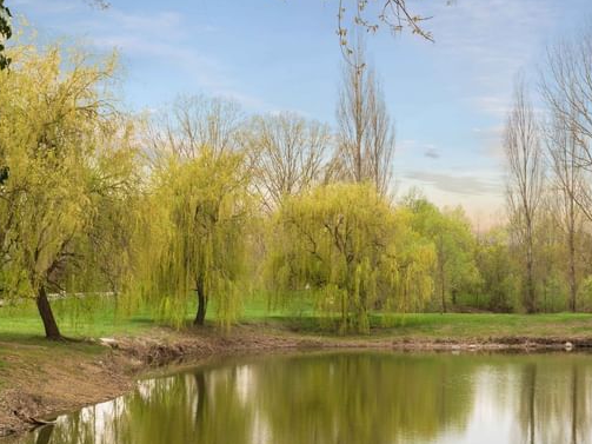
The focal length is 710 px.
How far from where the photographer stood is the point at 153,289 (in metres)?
22.6

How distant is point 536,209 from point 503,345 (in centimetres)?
1013

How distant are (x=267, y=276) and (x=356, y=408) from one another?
12.8m

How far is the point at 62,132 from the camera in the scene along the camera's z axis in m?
14.6

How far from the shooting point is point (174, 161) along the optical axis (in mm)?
23770

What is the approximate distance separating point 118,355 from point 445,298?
78.8 feet

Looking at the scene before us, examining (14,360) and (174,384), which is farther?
(174,384)

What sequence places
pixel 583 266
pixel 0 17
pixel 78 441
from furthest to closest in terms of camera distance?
pixel 583 266
pixel 78 441
pixel 0 17

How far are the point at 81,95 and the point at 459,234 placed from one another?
27.5m

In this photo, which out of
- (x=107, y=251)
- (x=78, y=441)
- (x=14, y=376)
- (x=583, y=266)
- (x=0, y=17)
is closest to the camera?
(x=0, y=17)

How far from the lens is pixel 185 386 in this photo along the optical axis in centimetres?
1552

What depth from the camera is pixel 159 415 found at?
1216 centimetres

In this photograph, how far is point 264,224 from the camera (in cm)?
2527

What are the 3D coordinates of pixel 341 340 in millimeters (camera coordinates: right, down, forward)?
(1656, 4282, 25644)

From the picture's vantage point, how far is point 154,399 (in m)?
13.6

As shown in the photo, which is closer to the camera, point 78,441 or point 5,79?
point 78,441

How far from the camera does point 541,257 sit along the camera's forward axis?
35.2 metres

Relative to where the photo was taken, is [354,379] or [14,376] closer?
[14,376]

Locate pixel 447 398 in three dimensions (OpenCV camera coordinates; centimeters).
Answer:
(311, 362, 1451)

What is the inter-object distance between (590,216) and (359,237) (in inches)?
398

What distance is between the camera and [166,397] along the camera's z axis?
45.8 feet

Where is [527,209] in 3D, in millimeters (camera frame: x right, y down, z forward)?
(10665, -596, 32468)

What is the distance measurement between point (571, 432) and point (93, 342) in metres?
11.0
